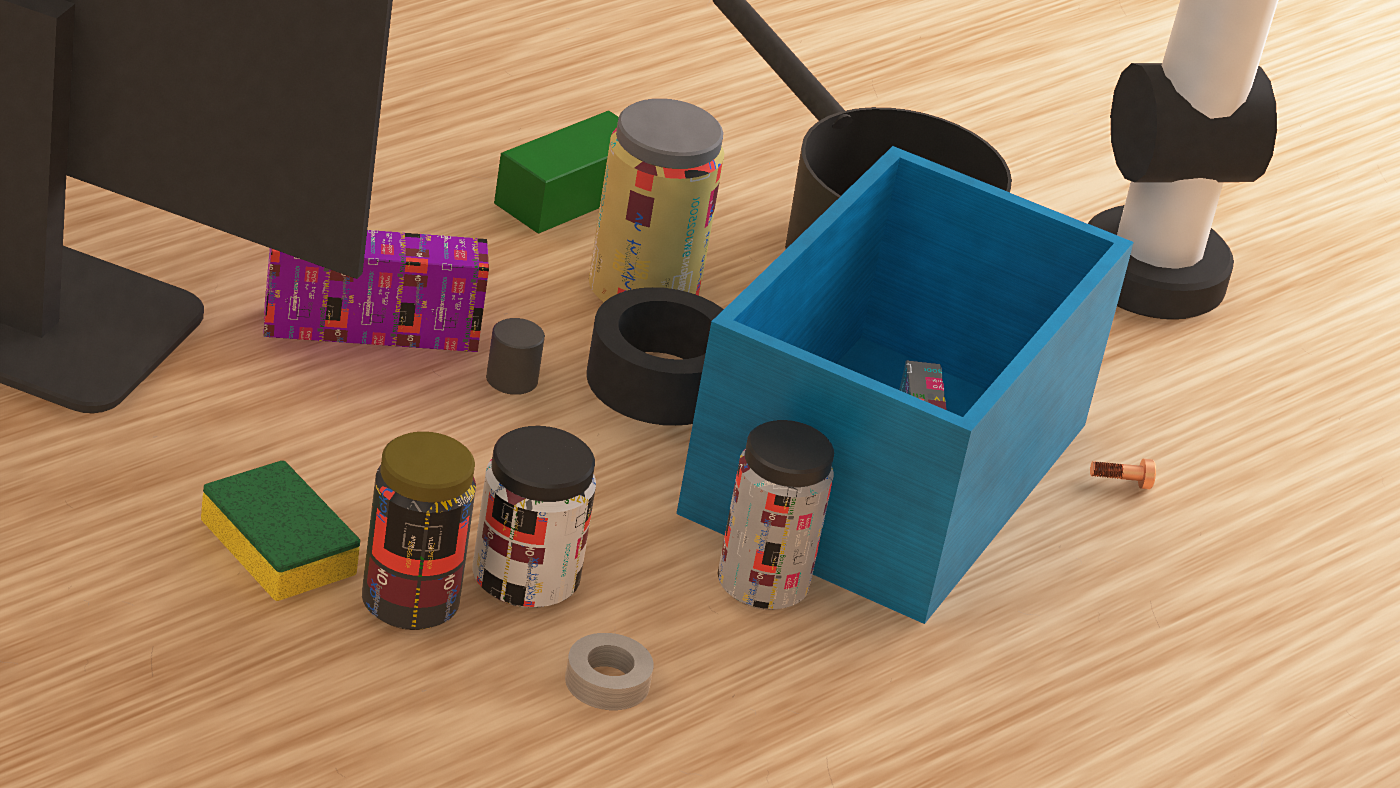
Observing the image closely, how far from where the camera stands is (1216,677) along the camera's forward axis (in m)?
2.435

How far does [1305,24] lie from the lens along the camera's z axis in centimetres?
325.1

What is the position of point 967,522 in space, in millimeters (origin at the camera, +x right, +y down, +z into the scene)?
(188, 90, 2432)

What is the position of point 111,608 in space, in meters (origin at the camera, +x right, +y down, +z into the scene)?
(-0.394, 0.144, 2.319)

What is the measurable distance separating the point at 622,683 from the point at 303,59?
0.476 m

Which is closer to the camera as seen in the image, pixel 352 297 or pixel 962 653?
pixel 962 653

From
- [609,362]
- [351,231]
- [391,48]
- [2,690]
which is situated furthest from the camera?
[391,48]

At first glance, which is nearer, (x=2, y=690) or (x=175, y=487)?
(x=2, y=690)

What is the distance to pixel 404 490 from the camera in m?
2.277

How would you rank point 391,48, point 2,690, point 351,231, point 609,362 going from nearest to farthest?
point 2,690 → point 351,231 → point 609,362 → point 391,48

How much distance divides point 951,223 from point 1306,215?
0.480 meters

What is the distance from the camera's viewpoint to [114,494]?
241.8 centimetres

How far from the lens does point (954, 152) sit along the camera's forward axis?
2.825 metres

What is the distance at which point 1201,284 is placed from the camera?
2789mm

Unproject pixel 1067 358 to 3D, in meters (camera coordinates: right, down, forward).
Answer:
(0.267, -0.026, 2.516)

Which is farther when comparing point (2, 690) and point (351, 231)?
point (351, 231)

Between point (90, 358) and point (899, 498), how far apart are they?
605mm

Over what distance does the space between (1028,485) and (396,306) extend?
48.9cm

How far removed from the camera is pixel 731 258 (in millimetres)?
2779

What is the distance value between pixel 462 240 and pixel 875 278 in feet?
1.063

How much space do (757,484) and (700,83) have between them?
0.717 meters

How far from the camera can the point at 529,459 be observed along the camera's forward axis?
2.340m

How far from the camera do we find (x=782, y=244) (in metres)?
2.807
